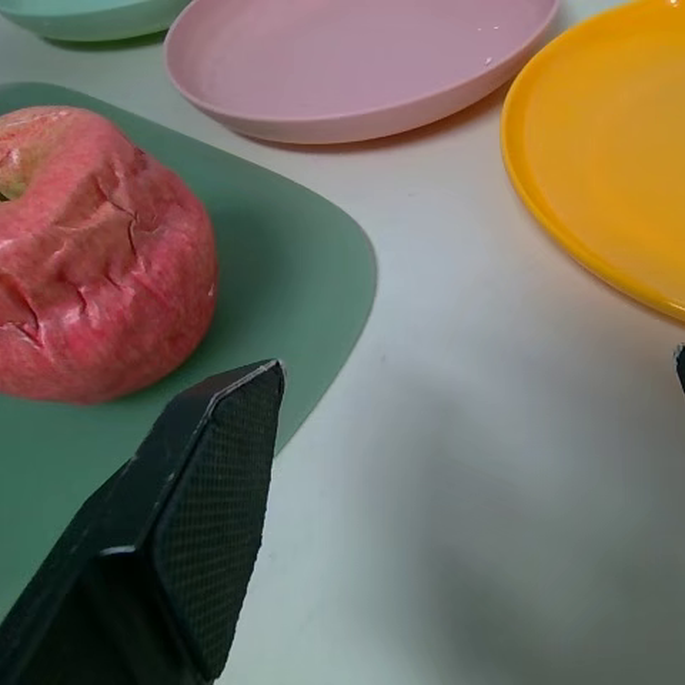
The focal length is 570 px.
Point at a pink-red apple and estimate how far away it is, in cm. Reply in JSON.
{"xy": [96, 241], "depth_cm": 13.4}
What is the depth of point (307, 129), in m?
0.233
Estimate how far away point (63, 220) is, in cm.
13.0
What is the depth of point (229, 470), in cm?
7.3
